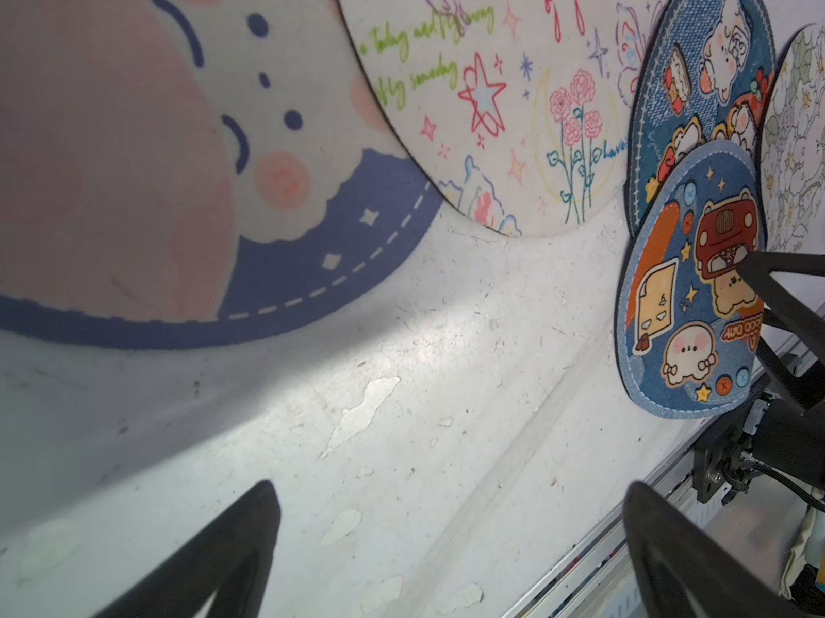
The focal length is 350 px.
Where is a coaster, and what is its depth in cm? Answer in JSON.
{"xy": [689, 312], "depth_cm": 24.7}
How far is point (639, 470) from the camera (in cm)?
26.3
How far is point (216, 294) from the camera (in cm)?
10.3
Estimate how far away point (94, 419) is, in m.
0.095
